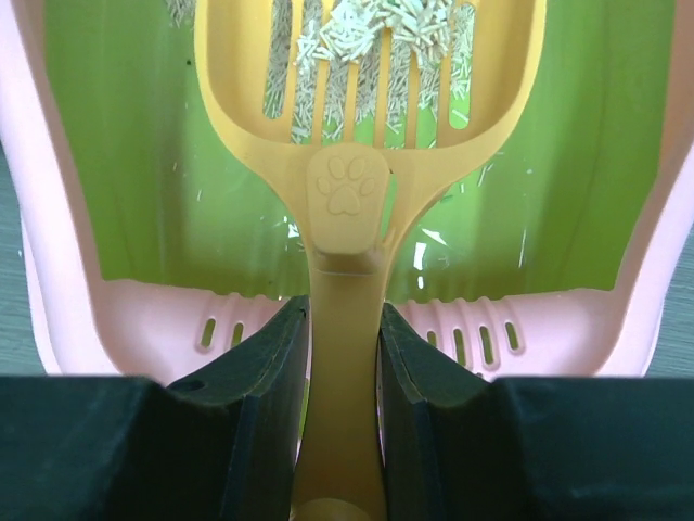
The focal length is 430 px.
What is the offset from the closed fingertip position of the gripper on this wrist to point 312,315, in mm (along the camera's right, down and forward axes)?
(-7, -3, -37)

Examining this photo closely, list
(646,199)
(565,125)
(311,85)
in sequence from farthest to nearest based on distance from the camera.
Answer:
(565,125) → (646,199) → (311,85)

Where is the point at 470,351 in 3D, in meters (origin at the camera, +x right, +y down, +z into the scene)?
(0.053, 0.040, 0.185)

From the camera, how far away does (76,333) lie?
0.506 ft

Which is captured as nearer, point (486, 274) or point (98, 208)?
point (98, 208)

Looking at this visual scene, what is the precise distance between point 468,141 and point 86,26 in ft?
0.59

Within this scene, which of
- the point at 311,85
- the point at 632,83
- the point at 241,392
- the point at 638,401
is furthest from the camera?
the point at 632,83

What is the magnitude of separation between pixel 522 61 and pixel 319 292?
0.09m

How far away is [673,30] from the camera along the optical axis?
0.18m

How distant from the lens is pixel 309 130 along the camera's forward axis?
13.9 centimetres

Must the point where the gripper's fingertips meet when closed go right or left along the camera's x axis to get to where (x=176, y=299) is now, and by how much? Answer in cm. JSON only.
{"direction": "left", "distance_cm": 7.1}

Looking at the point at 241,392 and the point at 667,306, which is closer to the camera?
the point at 241,392

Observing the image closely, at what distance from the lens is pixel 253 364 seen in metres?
0.09

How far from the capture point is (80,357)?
0.512 feet

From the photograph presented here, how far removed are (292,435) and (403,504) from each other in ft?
0.12

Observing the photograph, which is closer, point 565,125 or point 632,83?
point 632,83

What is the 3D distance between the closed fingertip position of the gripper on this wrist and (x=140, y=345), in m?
0.08

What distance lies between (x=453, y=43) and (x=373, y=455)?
5.02 inches

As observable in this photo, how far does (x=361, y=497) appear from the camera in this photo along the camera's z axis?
109mm

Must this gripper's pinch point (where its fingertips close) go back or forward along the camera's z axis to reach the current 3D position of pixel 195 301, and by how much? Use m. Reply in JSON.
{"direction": "forward", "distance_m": 0.033}

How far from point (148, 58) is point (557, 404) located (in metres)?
0.26

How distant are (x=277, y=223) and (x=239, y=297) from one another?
7.8 centimetres

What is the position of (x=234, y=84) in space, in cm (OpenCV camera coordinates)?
(-3.6, -5.5, 13.3)

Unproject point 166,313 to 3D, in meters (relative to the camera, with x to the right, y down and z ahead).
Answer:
(-0.076, 0.022, 0.175)

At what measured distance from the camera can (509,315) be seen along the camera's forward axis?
0.19 meters

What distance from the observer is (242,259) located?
25.8 centimetres

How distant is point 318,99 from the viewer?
13.8 centimetres
